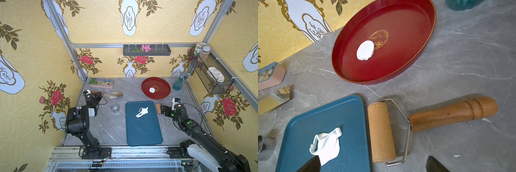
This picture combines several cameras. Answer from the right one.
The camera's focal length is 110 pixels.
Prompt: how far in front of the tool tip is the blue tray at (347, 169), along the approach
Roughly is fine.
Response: Around 8 cm

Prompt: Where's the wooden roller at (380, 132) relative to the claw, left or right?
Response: Right

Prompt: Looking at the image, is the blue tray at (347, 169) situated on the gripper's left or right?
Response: Left

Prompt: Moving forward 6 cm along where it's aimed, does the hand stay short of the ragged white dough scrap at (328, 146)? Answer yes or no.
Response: Yes

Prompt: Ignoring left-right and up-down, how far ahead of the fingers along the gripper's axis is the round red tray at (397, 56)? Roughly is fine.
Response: Around 23 cm

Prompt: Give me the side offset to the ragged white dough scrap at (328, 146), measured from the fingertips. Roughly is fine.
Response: Left by 10 cm

